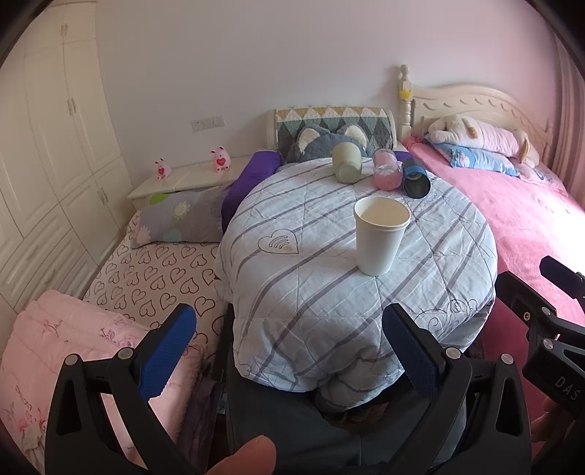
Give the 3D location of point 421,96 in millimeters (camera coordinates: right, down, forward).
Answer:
(834, -899, 1005)

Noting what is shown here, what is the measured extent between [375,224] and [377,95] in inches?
51.43

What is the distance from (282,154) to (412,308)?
3.734 ft

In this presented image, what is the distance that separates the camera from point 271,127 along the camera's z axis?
3.836 ft

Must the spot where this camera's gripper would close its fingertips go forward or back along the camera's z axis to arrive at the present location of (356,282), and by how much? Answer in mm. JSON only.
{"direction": "forward", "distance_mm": 159}

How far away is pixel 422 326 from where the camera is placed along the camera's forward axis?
0.23 m

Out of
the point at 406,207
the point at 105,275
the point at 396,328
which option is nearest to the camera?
the point at 396,328

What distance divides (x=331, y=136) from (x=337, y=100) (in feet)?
1.21

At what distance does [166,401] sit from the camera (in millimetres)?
378

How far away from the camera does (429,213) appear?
0.39 m

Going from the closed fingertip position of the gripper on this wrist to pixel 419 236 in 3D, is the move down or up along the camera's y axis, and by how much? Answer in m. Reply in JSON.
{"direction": "up", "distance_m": 0.042}

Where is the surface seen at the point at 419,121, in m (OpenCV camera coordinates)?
(0.855, -0.769, 1.123)

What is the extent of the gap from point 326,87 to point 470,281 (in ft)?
4.35

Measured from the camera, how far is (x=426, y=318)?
23.4 centimetres

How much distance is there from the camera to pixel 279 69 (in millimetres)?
1082

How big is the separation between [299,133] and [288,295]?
1047mm

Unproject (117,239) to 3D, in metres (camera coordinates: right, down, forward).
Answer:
(-1.465, -0.012, 1.539)

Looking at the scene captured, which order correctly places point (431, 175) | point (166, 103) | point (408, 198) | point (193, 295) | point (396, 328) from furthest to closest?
point (166, 103), point (193, 295), point (431, 175), point (408, 198), point (396, 328)

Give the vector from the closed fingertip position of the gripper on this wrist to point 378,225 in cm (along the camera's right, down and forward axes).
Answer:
(10.2, -5.2, 10.5)

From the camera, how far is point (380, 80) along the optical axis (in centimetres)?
103.8

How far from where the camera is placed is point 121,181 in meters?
1.56

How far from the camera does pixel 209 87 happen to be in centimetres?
117.7

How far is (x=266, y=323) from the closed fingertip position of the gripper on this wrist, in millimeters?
196

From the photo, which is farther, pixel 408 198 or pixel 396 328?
pixel 408 198

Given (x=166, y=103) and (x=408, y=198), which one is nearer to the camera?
(x=408, y=198)

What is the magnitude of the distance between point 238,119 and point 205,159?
0.40m

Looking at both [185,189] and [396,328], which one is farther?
[185,189]
